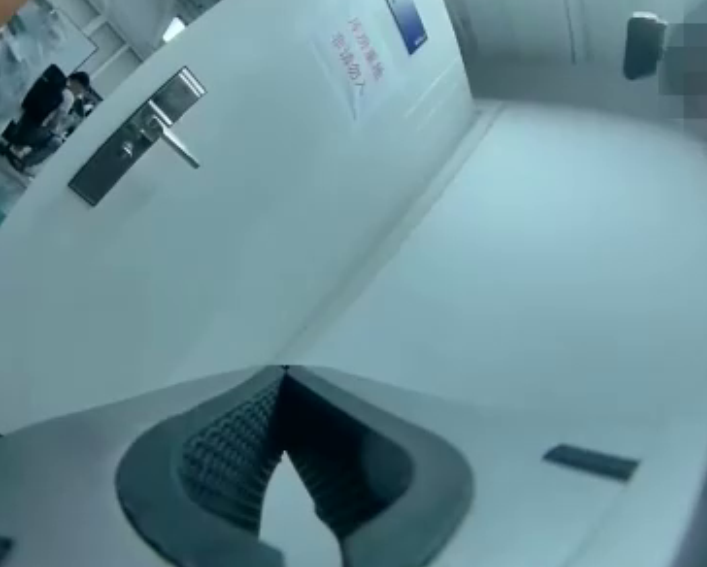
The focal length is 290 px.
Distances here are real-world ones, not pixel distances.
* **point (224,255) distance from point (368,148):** 0.537 m
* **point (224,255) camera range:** 0.700 m
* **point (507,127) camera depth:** 1.109 m
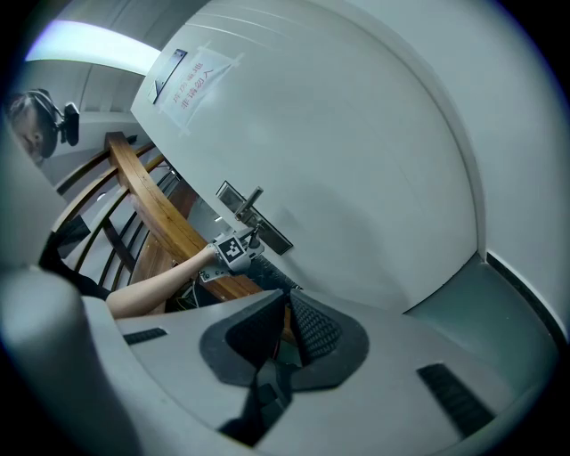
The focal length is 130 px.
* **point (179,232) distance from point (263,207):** 0.540 m
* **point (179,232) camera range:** 0.623 m
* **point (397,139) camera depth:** 0.305 m
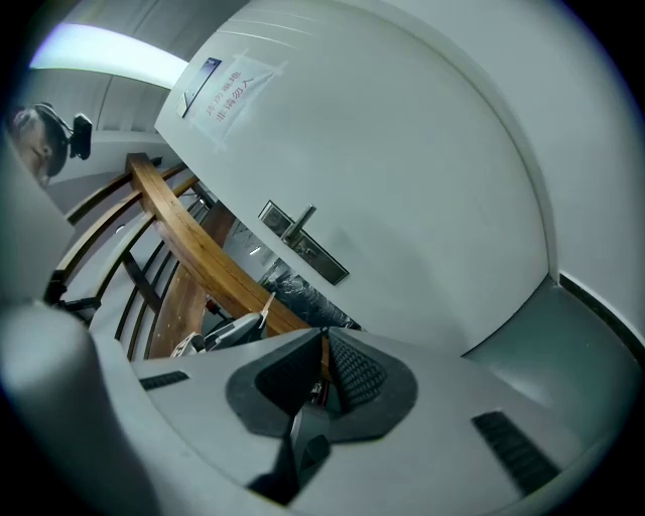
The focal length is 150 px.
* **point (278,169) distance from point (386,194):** 0.322 m
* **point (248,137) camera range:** 0.385 m
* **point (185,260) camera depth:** 0.611 m
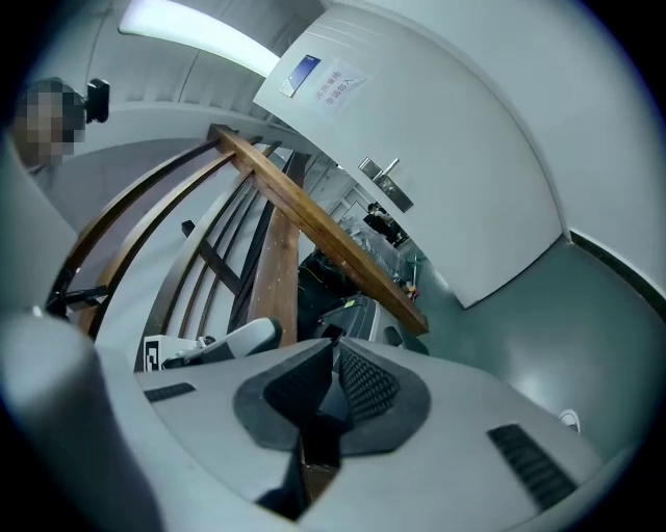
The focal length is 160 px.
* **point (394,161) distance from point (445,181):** 0.284 m
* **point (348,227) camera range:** 1.555 m
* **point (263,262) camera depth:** 0.708 m
